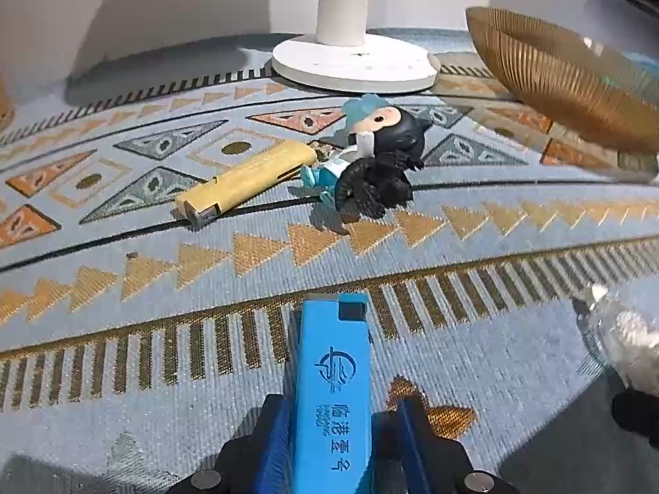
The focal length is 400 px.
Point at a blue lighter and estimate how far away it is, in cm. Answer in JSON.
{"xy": [333, 410], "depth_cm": 11.7}
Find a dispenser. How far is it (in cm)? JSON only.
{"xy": [652, 359], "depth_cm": 13.3}
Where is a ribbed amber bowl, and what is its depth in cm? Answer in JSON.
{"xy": [582, 77], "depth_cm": 20.3}
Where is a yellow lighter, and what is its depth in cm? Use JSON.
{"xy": [245, 179], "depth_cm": 18.9}
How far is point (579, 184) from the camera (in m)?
0.234
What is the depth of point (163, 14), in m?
0.307
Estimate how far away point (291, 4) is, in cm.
34.1
